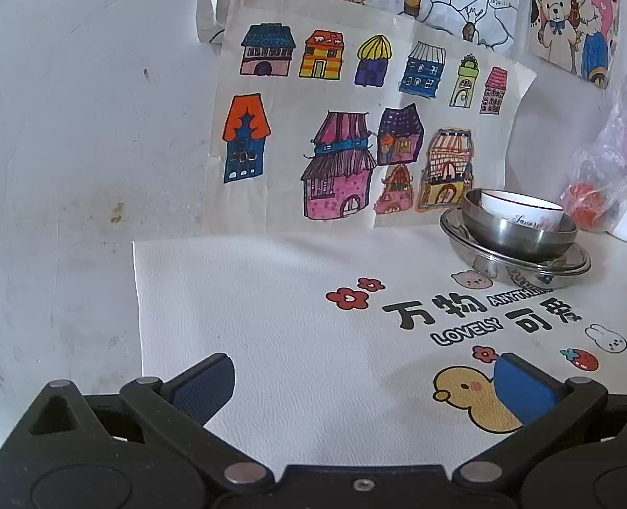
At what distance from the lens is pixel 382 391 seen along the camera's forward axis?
21.3cm

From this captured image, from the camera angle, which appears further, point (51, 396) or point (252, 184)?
point (252, 184)

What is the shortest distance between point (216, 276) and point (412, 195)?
0.812 feet

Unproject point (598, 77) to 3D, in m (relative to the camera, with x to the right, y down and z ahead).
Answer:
(0.466, -0.305, 0.500)

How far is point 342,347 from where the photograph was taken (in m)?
0.247

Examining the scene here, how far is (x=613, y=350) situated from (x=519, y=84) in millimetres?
355

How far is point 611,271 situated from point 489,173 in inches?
8.12

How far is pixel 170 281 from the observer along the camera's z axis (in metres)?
0.298

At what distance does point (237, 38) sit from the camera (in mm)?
310

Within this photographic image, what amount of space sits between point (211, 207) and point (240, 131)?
0.248 feet

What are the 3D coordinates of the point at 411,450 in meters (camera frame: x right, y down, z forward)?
(0.045, 0.095, 0.175)

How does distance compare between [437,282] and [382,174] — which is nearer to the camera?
[437,282]

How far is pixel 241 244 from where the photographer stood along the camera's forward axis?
1.208 feet

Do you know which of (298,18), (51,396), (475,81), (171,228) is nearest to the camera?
(51,396)

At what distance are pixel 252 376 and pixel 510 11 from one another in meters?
0.494

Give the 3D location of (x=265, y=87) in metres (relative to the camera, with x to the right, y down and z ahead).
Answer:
(-0.046, -0.149, 0.340)

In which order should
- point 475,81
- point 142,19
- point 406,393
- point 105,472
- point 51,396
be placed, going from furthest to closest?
point 475,81, point 142,19, point 406,393, point 51,396, point 105,472

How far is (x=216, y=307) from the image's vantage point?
0.900 feet

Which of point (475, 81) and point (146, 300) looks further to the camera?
point (475, 81)

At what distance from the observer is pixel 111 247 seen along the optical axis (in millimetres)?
345

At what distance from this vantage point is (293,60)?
33.7 centimetres

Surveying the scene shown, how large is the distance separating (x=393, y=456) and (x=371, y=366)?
0.224ft

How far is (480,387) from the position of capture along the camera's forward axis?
8.55 inches
